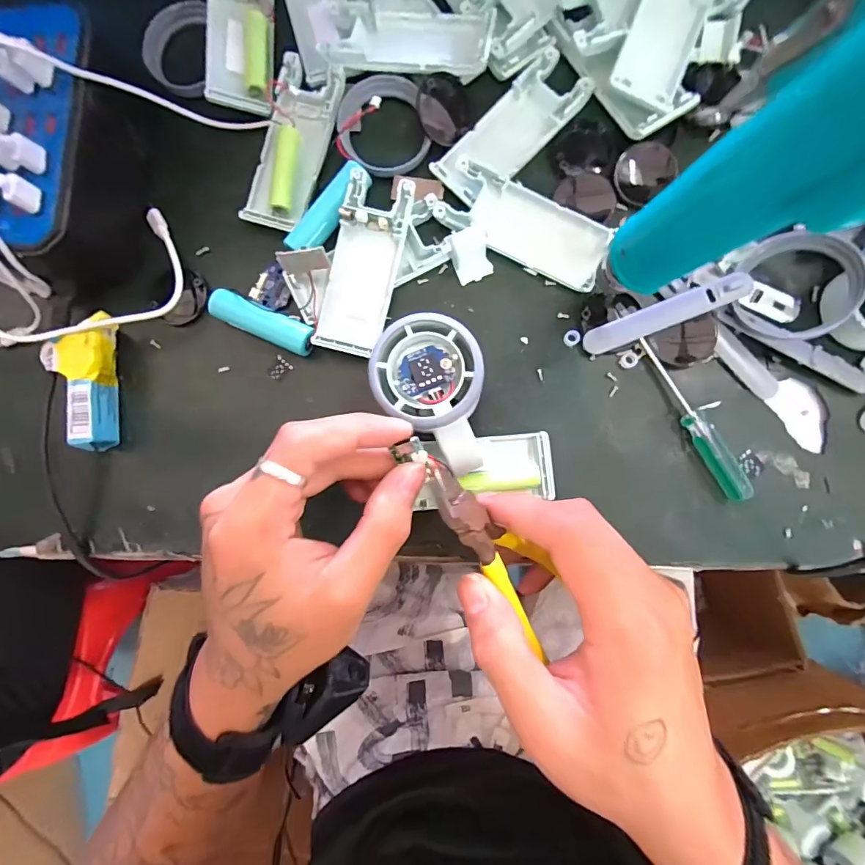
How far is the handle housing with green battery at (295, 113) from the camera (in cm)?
28.1
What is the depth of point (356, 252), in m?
0.257
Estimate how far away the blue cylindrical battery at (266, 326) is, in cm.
27.8
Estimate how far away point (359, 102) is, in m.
0.273
